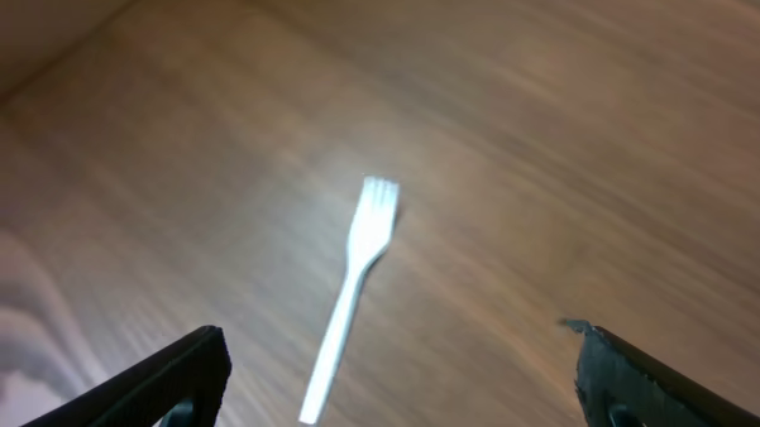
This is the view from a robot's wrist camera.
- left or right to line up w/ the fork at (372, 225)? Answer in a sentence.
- To grasp the fork at (372, 225), the jaws have to slide left.
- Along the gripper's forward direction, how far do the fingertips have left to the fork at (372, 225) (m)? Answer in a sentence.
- The approach-axis offset between the TCP and the fork at (372, 225) is 0.20 metres.
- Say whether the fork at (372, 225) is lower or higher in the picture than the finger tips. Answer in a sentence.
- In the picture, the fork at (372, 225) appears higher than the finger tips.
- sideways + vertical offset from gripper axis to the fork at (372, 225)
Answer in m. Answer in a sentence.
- It's 0.02 metres to the left and 0.08 metres down in the gripper's frame.
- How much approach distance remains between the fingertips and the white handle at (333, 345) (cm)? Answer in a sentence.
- Along the tool axis, the white handle at (333, 345) sits beyond the tool tip by 14 centimetres.
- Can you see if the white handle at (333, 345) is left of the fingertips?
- Yes.
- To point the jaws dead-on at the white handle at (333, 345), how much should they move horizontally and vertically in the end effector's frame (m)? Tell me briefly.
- Move 0.05 metres to the left and 0.14 metres down.
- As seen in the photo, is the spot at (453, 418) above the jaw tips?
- No.
